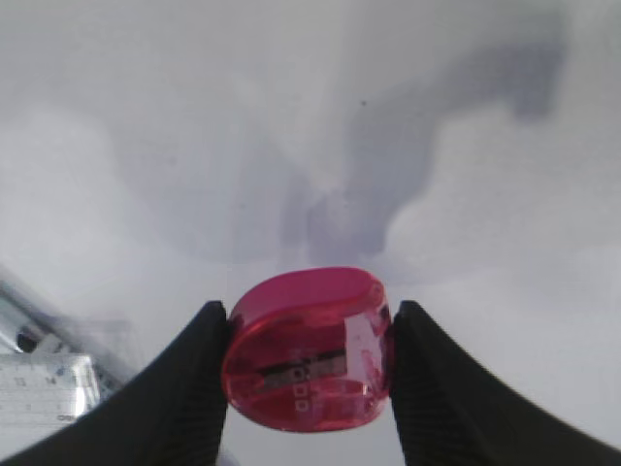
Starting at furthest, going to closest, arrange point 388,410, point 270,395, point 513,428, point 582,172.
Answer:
point 388,410, point 582,172, point 270,395, point 513,428

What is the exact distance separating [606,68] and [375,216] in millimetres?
72

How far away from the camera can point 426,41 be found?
0.12m

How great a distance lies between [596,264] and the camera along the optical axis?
0.15 metres

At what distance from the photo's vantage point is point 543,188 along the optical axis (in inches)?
5.48

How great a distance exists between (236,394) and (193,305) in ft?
0.18

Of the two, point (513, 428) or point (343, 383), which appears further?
point (343, 383)

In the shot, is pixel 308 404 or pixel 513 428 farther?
pixel 308 404

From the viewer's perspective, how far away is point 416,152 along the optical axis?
0.442ft

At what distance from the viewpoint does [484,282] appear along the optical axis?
15.3 cm

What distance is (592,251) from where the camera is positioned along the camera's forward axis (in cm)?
14.8

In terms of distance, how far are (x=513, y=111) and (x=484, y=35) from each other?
2.2 cm

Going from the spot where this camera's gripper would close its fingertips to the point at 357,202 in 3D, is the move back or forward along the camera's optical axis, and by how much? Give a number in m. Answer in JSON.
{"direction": "forward", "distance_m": 0.020}

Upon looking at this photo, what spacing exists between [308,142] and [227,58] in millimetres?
31

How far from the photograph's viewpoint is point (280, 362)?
10.7 cm

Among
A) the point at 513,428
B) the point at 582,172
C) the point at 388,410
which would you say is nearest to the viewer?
the point at 513,428

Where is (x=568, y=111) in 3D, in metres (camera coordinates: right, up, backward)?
(0.069, 0.028, -0.130)

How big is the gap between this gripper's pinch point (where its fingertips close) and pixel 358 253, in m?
0.03

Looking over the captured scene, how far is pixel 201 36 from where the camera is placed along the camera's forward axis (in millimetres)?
122

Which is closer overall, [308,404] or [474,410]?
[474,410]

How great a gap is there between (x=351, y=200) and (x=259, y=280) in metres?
0.04

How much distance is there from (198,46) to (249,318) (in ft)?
0.23

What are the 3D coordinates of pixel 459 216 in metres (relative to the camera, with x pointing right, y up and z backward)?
(0.044, 0.000, -0.143)

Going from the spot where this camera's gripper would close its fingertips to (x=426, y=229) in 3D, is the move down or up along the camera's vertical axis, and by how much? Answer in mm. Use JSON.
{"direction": "up", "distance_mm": 21}

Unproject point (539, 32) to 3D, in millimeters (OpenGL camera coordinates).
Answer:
(57, 46, -122)

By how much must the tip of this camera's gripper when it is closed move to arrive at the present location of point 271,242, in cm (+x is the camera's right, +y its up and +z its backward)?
(-1.2, 1.7, -2.6)

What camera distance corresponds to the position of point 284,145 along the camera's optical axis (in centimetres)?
13.4
